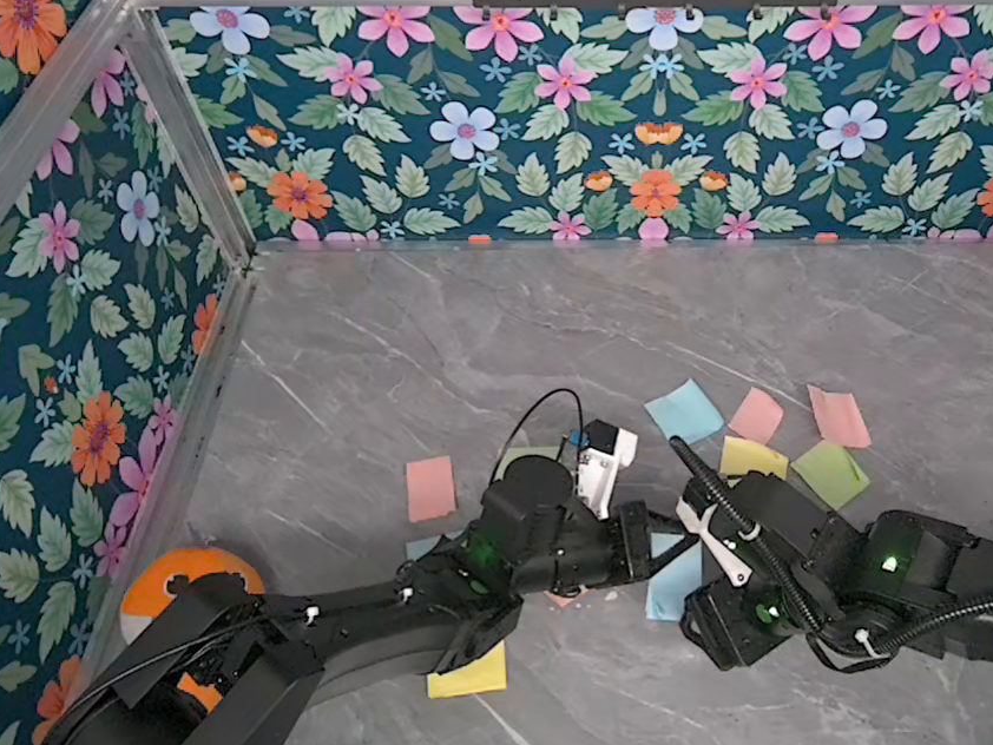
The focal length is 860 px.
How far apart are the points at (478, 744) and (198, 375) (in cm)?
62.5
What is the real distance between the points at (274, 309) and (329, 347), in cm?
11.2
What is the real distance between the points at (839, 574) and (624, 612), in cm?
36.2
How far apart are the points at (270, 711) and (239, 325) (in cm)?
82.3
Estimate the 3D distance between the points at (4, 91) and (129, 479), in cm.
44.9
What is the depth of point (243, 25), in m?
1.001
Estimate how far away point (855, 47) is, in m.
1.031
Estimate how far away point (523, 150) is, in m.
1.144
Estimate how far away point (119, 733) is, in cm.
44.6
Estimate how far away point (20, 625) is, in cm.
83.1
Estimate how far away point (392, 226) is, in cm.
124.3
